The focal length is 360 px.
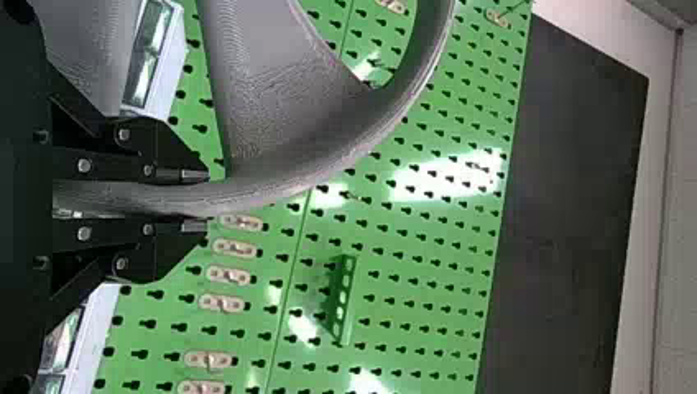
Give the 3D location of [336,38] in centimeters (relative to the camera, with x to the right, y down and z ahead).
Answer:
(-3.0, -34.2, 74.6)

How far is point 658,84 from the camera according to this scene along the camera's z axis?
1348 millimetres

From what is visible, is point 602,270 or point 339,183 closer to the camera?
point 339,183

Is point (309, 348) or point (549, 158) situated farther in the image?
point (549, 158)

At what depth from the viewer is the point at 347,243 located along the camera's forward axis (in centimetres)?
73.4

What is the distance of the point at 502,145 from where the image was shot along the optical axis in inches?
35.54

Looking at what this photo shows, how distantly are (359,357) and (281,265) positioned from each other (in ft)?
0.835

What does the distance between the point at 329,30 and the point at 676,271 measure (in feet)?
4.661

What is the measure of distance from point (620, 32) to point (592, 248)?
82.4 centimetres

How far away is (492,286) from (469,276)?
0.151m

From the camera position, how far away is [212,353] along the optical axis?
2.058 feet

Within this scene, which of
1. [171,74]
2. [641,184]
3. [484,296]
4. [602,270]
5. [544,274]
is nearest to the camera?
[171,74]

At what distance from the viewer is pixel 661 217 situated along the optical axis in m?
1.303

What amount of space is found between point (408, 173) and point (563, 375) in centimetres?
78.7

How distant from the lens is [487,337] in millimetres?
930

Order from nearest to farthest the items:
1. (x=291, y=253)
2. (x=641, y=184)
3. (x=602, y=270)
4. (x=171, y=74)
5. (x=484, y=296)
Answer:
(x=171, y=74), (x=291, y=253), (x=484, y=296), (x=602, y=270), (x=641, y=184)

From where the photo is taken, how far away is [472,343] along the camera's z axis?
2.755 feet

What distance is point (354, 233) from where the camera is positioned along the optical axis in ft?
2.431

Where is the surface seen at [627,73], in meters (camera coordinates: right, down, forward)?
(0.944, -0.436, 1.197)

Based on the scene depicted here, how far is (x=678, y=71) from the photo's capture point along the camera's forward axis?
1.378 m

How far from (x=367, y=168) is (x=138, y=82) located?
440 millimetres

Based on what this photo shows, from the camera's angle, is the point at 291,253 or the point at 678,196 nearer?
the point at 291,253

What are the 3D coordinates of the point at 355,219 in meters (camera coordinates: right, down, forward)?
(0.012, 0.039, 0.743)
